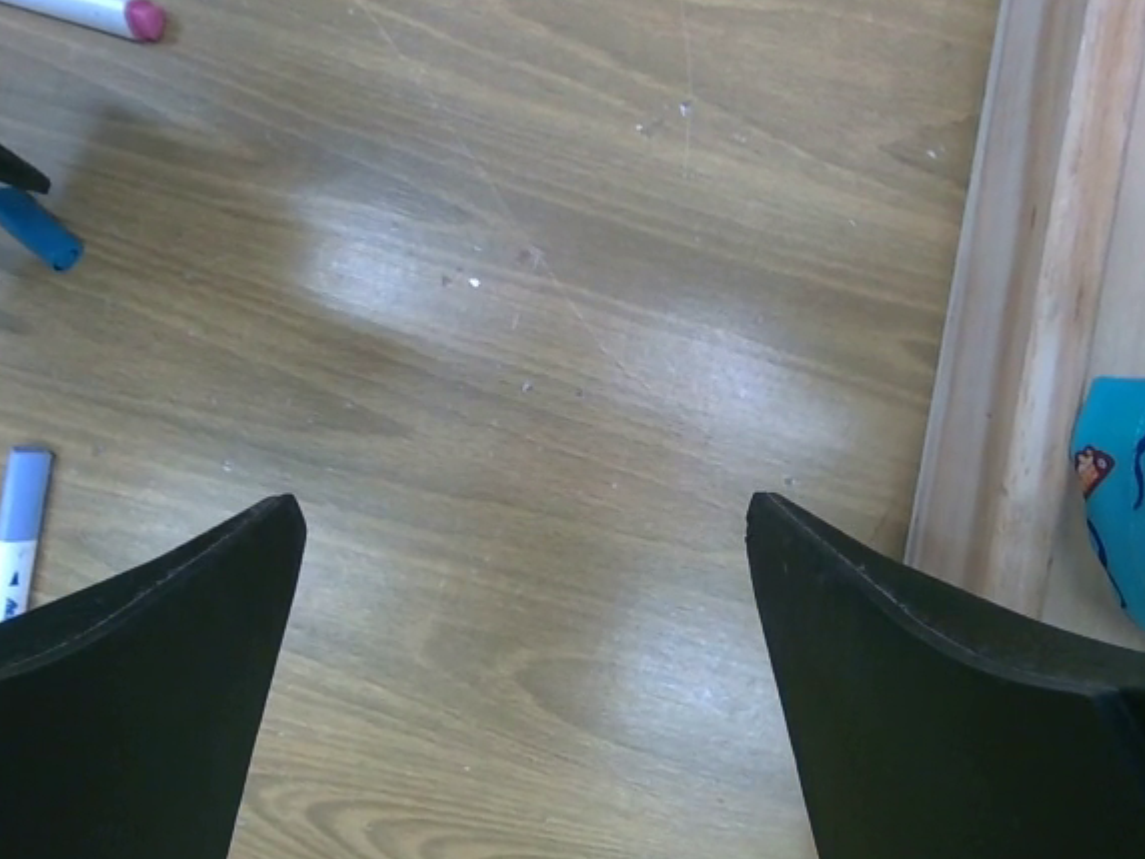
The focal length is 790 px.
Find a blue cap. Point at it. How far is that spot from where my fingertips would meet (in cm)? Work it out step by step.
Where the fingertips would meet: pixel (519, 515), depth ≈ 14.9 cm
Blue cap: pixel (29, 471), depth ≈ 25.8 cm
Forward = object depth - fingertip depth = 25.8 - 14.9 = 10.9 cm
Right of the fingertips ≈ -16.7 cm
Down from the fingertips ≈ 0.0 cm
Straight-line distance = √(forward² + right² + down²) = √(10.9² + (-16.7)² + 0.0²) = 19.9 cm
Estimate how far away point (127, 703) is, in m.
0.090
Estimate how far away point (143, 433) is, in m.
0.264
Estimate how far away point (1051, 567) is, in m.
0.216
